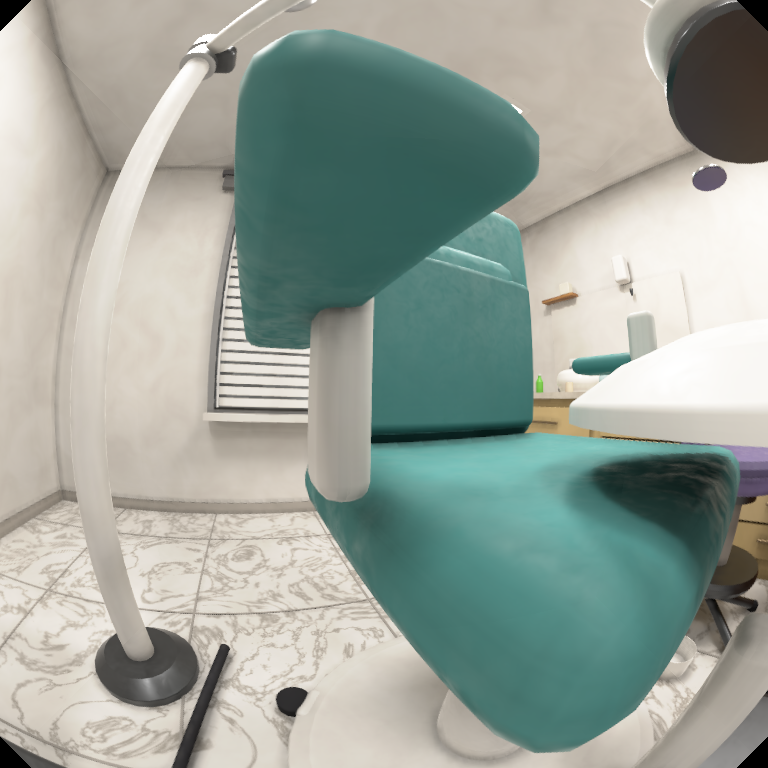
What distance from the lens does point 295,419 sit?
2.183 metres

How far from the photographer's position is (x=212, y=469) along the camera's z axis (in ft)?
6.931

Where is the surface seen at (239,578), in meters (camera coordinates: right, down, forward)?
(-0.737, 0.992, 1.272)

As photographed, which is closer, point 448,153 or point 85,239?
point 448,153

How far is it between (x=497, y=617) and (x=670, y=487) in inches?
10.36

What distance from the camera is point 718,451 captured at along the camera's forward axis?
32.6 centimetres

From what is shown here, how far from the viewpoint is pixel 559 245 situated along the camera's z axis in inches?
108.70

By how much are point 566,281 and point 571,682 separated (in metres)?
3.406

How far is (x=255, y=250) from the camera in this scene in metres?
0.150

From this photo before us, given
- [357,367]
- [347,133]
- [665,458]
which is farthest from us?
[665,458]

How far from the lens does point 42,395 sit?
1368 mm

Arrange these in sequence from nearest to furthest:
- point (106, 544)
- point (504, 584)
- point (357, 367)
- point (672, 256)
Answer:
point (504, 584), point (357, 367), point (106, 544), point (672, 256)

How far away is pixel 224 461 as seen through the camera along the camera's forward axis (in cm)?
215.6

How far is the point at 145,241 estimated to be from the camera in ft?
6.223

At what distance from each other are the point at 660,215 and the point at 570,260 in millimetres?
1108

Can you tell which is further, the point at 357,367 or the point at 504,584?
the point at 357,367

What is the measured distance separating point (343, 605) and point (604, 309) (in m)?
2.979

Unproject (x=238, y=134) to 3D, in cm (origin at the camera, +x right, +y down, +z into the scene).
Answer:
(-5.0, -8.5, 7.5)

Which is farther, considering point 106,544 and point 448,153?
point 106,544

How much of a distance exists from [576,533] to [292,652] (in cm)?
118.0

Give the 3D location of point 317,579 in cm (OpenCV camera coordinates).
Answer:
(-34.2, 100.5, 137.5)

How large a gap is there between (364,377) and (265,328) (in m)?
0.148

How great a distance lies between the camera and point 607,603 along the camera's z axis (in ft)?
0.328
